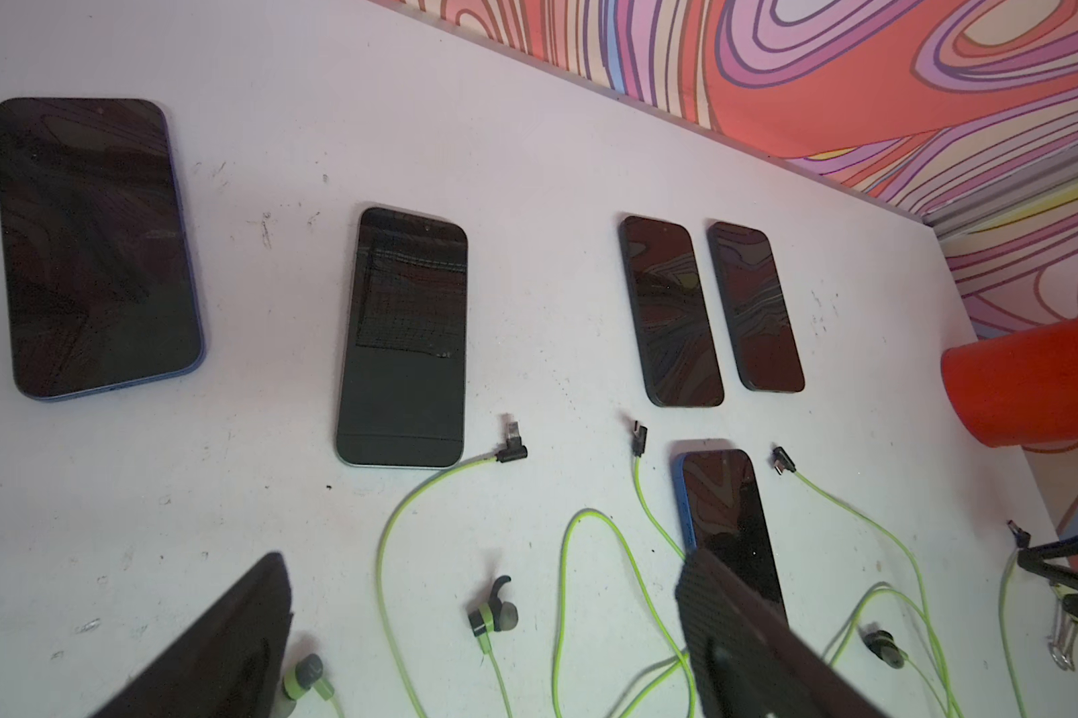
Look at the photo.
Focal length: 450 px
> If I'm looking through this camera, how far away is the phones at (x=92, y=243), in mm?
219
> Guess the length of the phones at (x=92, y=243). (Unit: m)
0.149
